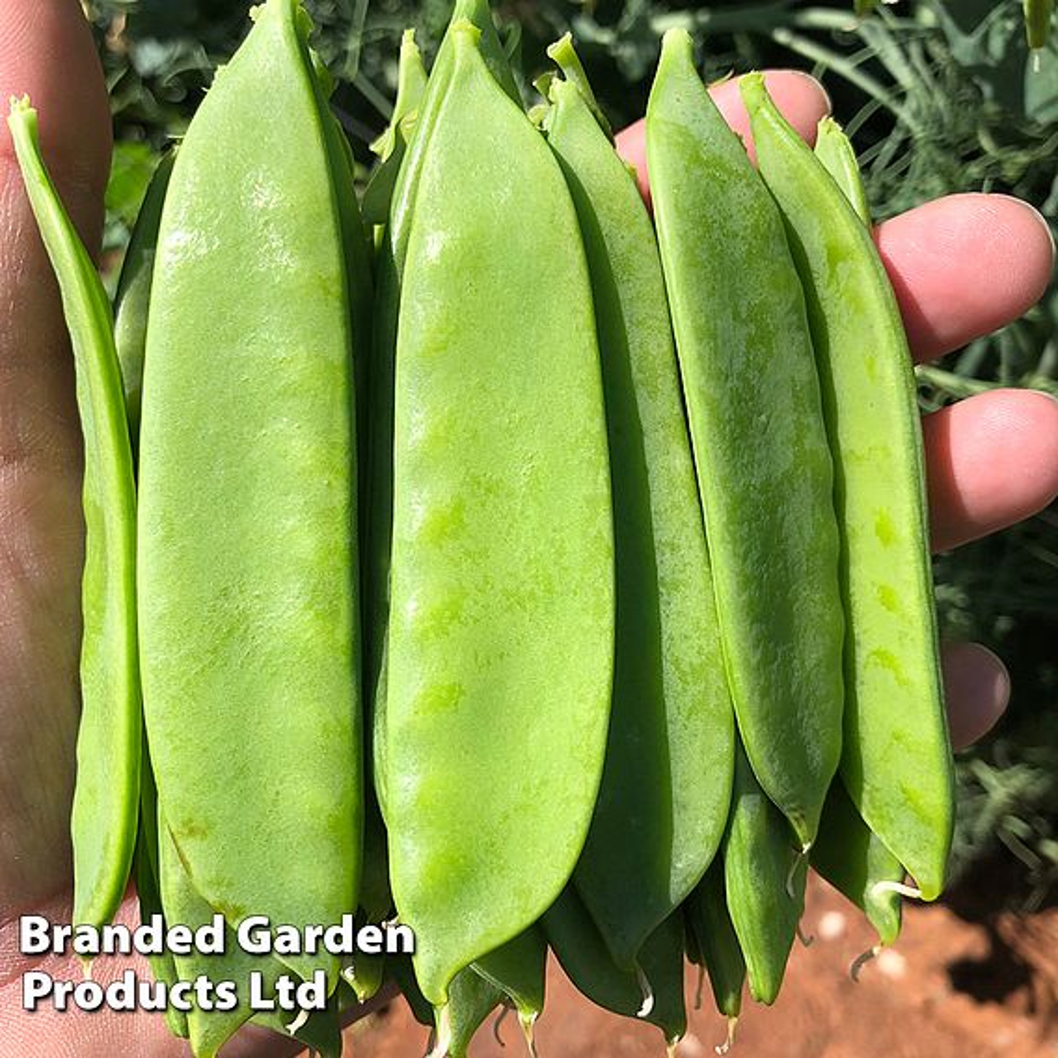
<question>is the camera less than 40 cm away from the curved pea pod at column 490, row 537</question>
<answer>Yep</answer>
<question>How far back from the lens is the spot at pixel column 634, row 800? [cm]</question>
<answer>18.6 cm</answer>
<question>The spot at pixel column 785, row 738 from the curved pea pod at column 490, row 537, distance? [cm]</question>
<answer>3.9 cm</answer>
